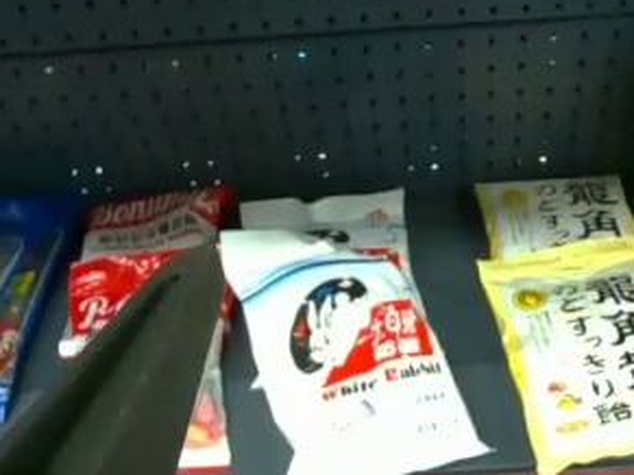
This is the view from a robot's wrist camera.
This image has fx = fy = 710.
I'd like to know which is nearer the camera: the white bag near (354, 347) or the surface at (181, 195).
The white bag near (354, 347) is in front.
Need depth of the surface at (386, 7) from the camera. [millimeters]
The camera is 527mm from the surface at (386, 7).
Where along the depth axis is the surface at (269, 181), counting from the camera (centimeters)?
63.1cm or so.
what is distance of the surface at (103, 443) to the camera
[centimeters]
Its depth is about 8.9cm.
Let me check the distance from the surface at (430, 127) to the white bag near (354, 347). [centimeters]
About 21.3cm, straight-line.
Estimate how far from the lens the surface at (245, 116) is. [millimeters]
The surface at (245, 116) sits about 593mm away.
